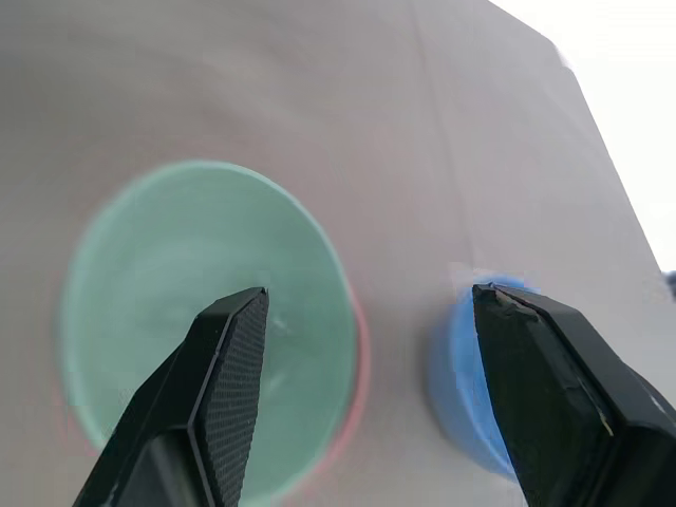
The camera is separated from point (598, 358) by 6cm.
The camera's distance to point (399, 349) comes out to 29cm.
Comparing how far point (407, 184) and point (568, 111) are from the camera, the nearer is point (407, 184).
Point (651, 264) is farther from the camera than point (489, 142) by 13cm.
From the viewpoint of this photo, point (304, 139) is 32cm away.
The estimated distance from point (568, 111) to point (489, 142) is 30cm.
